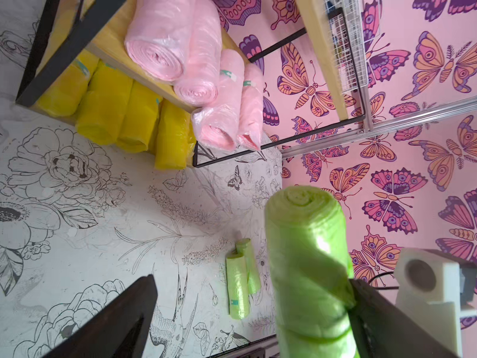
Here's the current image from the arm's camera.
### Which way should the camera turn, right or left, for the labelled yellow roll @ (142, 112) to leave the frame before whatever is at the centre of the current view does?
right

### Suppose a half-photo thumbnail must exclude the labelled yellow roll. Which half, left or right, should it show?
right

